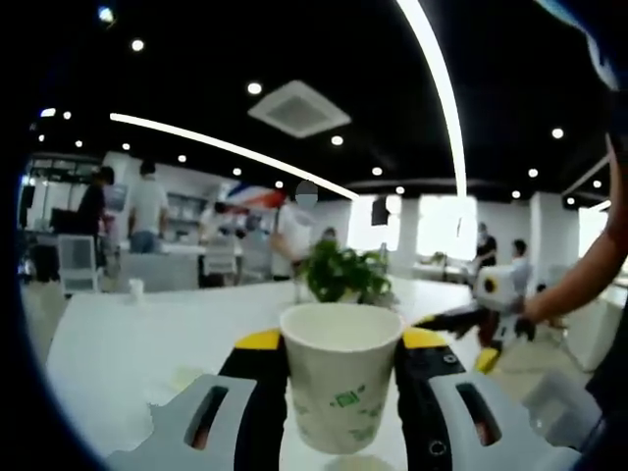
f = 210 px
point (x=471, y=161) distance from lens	3247 mm
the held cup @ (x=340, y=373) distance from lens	80 mm
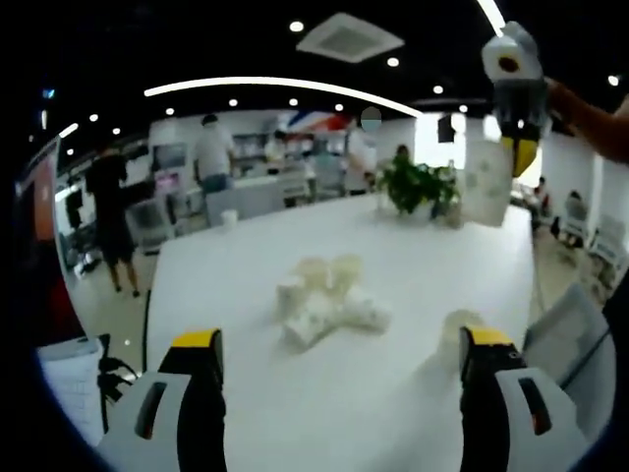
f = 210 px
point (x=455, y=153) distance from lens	4430 mm
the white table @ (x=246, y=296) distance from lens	463 mm
